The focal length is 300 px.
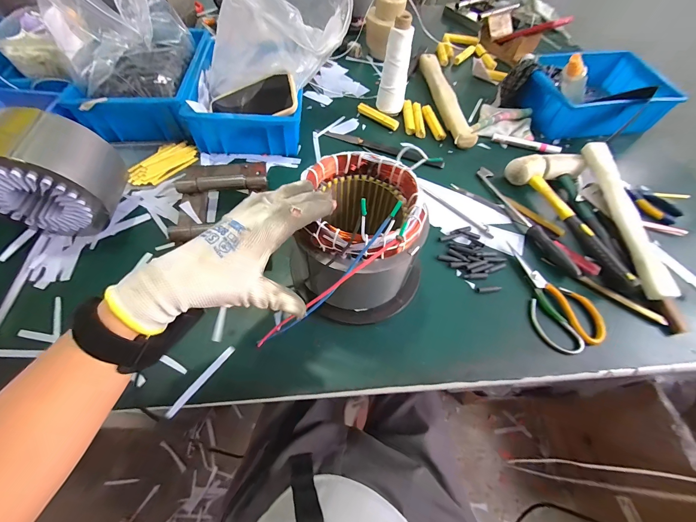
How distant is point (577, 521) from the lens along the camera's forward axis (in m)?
0.936

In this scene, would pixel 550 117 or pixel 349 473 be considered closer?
pixel 349 473

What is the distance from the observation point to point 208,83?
1.894 ft

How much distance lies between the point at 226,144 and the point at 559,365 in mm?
661

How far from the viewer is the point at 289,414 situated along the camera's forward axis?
539 millimetres

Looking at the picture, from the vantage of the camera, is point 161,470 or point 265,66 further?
point 161,470

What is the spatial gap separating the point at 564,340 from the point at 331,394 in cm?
34.5

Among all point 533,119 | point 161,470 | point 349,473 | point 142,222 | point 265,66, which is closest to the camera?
point 349,473

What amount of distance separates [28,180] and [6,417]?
0.296 meters

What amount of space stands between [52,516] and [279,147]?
4.023ft

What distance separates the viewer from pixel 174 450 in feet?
3.145

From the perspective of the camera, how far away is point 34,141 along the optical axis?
0.356m

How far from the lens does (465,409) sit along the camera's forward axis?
1084mm

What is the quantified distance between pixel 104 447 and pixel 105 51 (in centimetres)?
108.4

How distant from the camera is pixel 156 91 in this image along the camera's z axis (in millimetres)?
520

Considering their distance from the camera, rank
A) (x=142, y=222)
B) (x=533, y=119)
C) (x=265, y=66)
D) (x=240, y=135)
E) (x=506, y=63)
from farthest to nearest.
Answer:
(x=506, y=63)
(x=533, y=119)
(x=265, y=66)
(x=240, y=135)
(x=142, y=222)

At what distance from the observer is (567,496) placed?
3.075 feet

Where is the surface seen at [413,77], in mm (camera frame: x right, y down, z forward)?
(170, -475, 769)

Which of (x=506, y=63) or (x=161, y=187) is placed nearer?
(x=161, y=187)

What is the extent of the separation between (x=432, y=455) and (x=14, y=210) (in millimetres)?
696

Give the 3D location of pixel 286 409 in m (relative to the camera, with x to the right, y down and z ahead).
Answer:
(-0.115, 0.277, 0.555)

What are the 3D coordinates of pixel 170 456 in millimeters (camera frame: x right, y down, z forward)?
(-568, 626, 954)

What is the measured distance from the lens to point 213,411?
1033 mm
